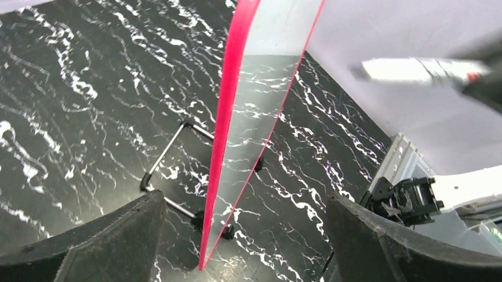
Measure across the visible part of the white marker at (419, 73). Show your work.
Actual span ≈ 1.2 cm
Opposite edges: (419, 83), (420, 58)
Span in pixels = √((420 - 419)² + (83 - 58)²) = 25 px
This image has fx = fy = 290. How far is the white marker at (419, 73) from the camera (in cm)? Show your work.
Depth = focal length · actual span / span in pixels = 290 · 1.2 / 25 = 13.9 cm
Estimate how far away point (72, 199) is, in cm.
40.8
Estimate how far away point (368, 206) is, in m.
0.65
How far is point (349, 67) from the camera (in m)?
0.79
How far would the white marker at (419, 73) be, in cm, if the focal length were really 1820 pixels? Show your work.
Depth = focal length · actual span / span in pixels = 1820 · 1.2 / 25 = 87.4 cm
